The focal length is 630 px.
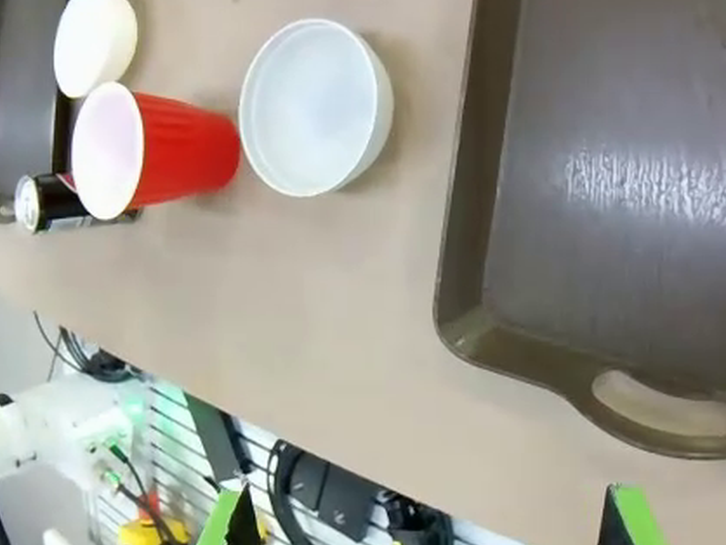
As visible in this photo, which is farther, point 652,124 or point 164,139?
point 164,139

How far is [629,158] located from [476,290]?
4.78 inches

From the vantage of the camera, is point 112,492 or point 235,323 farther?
point 112,492

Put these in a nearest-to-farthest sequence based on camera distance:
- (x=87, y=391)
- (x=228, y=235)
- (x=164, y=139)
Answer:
(x=164, y=139), (x=228, y=235), (x=87, y=391)

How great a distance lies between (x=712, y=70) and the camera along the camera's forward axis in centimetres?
28.3

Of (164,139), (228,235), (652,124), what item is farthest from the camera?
(228,235)

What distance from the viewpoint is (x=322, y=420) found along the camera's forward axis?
476mm

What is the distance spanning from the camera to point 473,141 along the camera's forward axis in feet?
1.16

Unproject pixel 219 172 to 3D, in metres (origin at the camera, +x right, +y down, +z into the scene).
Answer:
(-0.113, -0.079, 0.487)

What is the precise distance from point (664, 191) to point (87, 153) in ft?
1.29

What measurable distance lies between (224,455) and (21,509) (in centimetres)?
336.5

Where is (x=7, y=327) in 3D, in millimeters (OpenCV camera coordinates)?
(-1858, 245, 2930)

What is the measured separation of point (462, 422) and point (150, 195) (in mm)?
268

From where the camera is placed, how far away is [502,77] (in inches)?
13.75

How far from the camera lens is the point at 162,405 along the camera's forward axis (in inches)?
33.39

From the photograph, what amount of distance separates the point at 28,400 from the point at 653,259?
831 mm

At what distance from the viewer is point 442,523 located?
1.938 ft

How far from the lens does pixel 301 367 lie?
1.582 ft

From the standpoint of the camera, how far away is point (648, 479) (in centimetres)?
33.0

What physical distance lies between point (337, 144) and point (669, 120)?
0.22m

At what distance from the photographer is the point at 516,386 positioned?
377 millimetres

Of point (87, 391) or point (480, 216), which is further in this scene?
point (87, 391)

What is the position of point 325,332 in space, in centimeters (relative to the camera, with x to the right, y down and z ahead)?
(-2.8, 4.4, 46.4)
